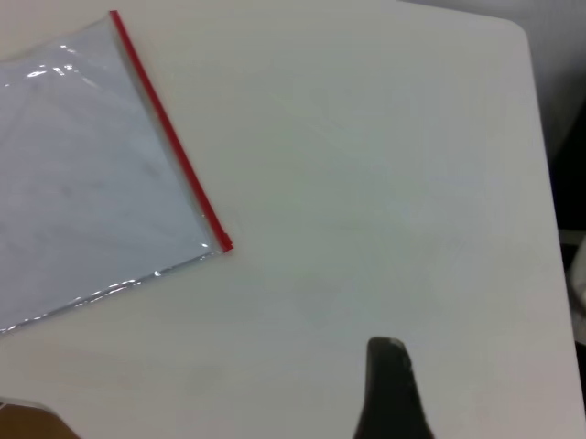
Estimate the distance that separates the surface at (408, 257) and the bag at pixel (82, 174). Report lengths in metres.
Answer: 0.33 metres.
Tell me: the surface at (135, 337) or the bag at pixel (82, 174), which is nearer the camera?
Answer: The surface at (135, 337).
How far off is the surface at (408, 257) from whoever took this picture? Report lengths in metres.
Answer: 0.54 metres.
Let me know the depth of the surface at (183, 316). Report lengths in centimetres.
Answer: 48 centimetres.
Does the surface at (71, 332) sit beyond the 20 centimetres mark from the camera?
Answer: Yes.
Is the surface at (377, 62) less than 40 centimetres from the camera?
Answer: No.
